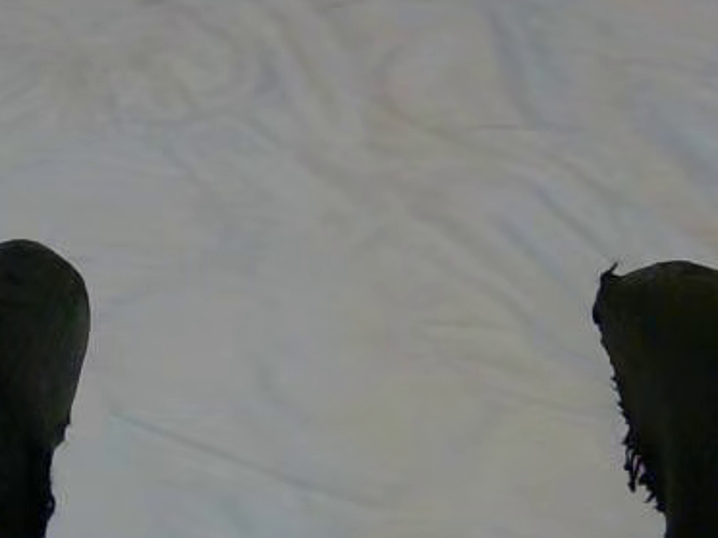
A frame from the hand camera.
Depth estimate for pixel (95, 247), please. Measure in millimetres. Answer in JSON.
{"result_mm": 332}
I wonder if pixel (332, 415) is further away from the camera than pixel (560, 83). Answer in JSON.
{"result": false}
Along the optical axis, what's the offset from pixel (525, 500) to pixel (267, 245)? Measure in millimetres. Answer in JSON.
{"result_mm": 75}
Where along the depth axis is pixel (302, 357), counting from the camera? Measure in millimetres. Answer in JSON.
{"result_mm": 291}
